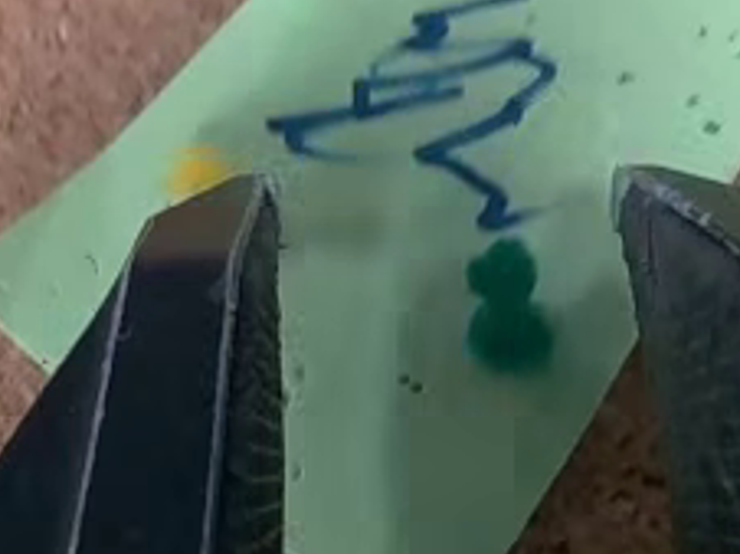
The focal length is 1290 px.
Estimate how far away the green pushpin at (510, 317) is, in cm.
12.7
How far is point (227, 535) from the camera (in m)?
0.063
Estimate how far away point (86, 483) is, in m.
0.065
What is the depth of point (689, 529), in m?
0.088
